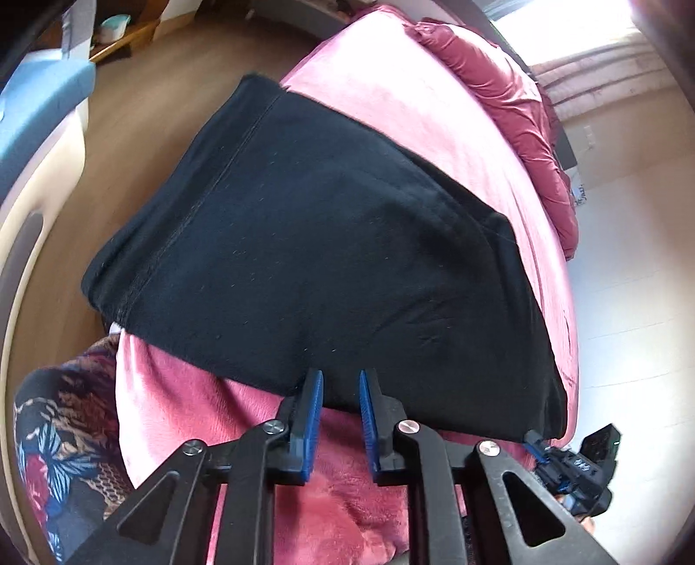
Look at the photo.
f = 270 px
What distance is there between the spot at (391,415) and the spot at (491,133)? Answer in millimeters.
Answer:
914
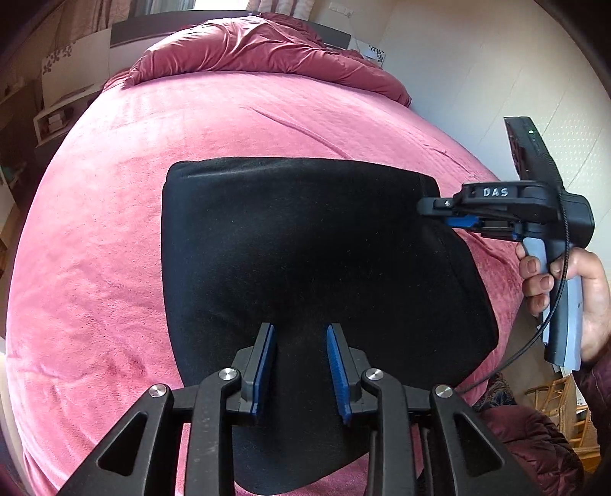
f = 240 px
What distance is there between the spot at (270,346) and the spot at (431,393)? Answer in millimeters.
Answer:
71
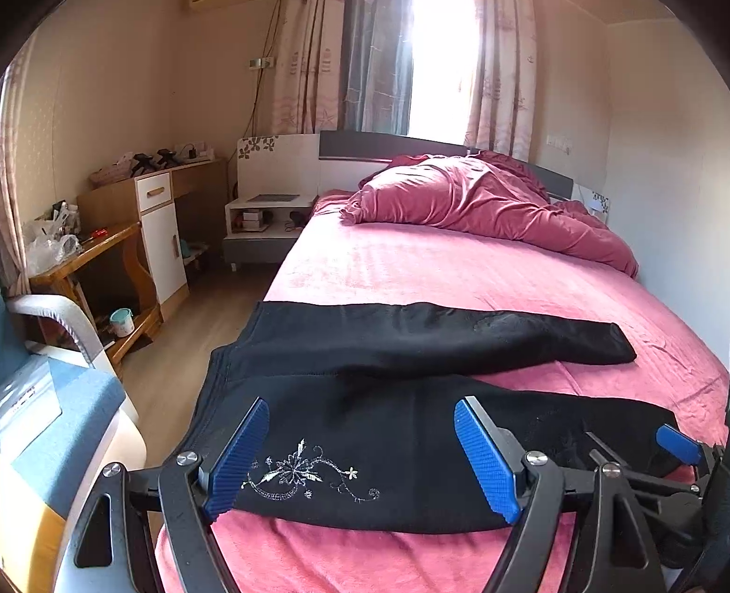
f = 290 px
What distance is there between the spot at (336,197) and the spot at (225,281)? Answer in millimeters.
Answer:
832
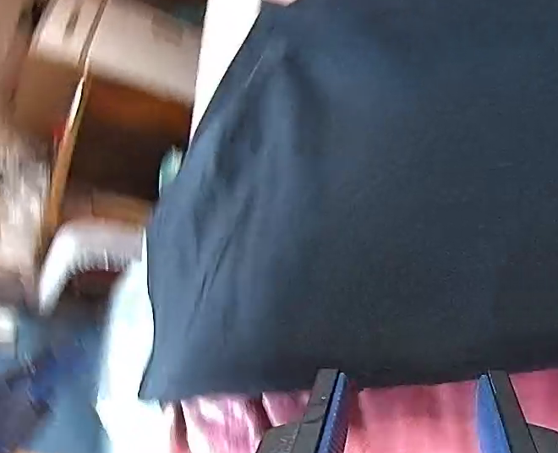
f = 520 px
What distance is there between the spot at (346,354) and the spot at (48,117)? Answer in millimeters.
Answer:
1728
